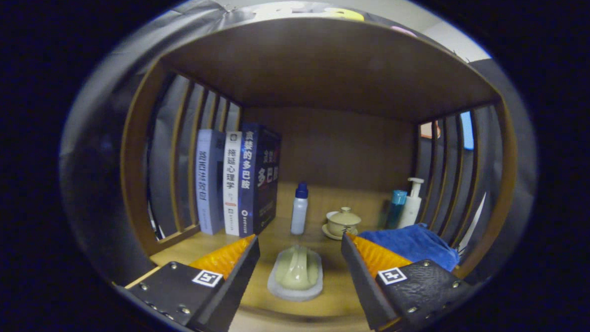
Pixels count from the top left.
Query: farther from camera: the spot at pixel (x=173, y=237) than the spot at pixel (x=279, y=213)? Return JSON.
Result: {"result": false}
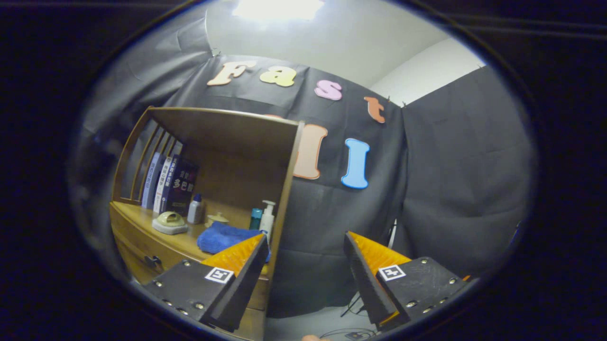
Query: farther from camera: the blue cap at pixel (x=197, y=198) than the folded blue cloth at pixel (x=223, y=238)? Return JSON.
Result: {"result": true}
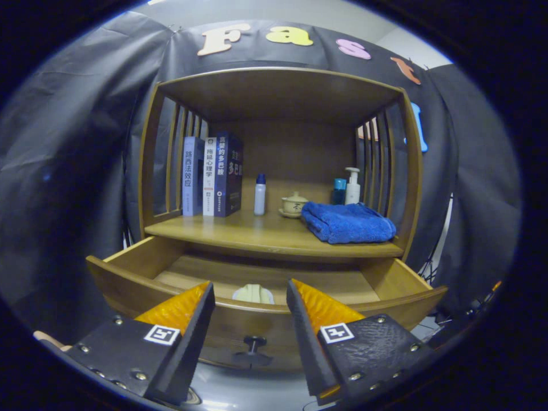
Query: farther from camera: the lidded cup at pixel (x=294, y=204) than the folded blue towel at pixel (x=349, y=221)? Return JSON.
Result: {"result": true}
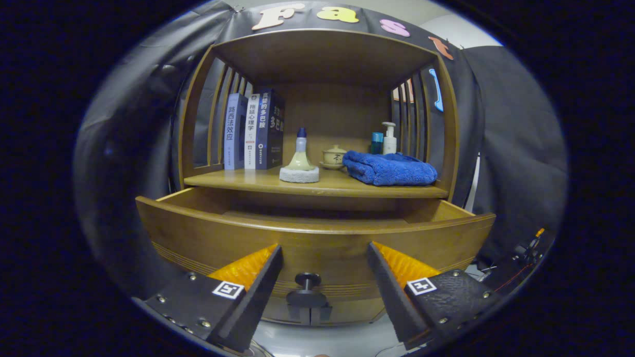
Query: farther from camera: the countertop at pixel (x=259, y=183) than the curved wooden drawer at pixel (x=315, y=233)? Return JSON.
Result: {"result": true}
